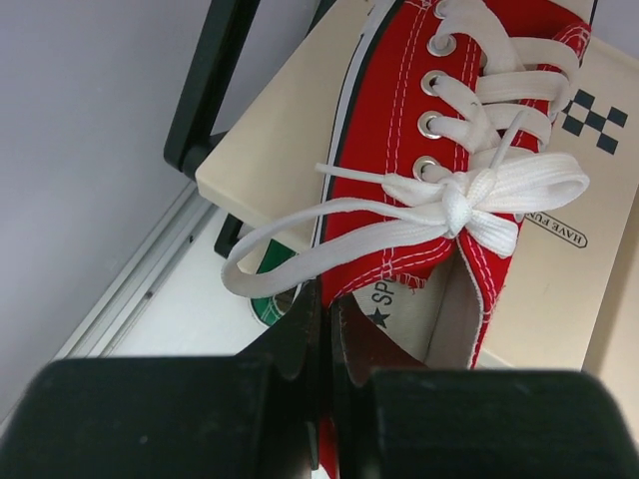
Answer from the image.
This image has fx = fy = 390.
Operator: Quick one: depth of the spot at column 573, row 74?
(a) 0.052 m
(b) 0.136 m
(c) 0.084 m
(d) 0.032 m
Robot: b
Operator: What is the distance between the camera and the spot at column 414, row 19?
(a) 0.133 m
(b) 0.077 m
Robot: a
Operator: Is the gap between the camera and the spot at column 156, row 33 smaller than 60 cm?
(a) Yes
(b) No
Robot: a
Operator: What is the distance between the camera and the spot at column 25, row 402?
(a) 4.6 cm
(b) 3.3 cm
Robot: b
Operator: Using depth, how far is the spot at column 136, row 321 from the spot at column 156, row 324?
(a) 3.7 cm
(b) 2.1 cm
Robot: b
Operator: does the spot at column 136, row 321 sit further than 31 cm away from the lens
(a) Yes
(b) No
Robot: a
